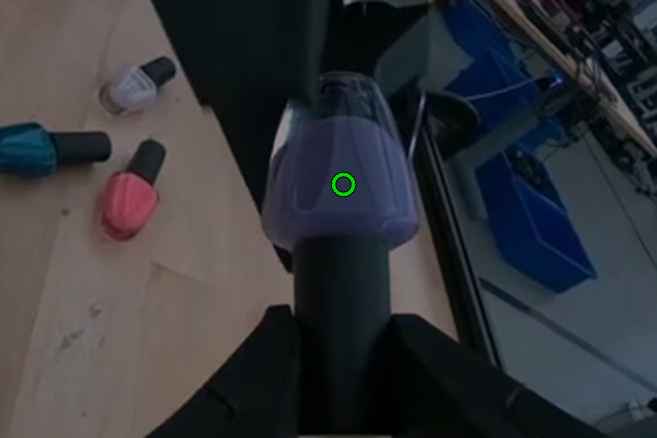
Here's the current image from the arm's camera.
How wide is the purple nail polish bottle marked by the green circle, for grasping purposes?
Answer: 0.023 m.
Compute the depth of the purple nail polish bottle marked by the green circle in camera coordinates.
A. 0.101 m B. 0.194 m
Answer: A
